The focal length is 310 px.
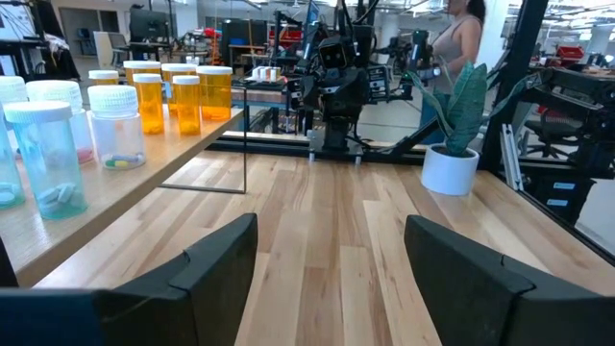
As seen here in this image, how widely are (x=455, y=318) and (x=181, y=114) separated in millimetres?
334

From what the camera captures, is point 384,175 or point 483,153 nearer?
point 384,175

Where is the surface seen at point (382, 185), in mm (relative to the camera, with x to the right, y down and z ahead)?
(145, 19, 619)

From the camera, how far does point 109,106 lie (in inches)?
8.64

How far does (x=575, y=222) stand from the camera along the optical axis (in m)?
0.753

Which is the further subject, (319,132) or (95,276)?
(319,132)

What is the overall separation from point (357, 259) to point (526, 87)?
55.3cm

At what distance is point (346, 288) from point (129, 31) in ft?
12.173

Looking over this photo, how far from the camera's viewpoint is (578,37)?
8.408ft

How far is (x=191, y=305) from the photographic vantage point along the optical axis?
58 millimetres

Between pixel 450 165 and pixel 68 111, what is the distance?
1.854 feet

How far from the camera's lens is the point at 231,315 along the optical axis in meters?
0.080

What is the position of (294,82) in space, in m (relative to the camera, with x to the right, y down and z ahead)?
(-0.031, -0.190, 0.632)

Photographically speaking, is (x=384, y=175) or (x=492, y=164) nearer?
(x=384, y=175)

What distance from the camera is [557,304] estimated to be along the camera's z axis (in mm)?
51

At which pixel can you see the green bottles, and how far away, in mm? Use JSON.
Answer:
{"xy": [48, 159], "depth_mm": 162}

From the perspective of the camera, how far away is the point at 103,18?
10.614ft

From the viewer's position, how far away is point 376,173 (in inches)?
26.55
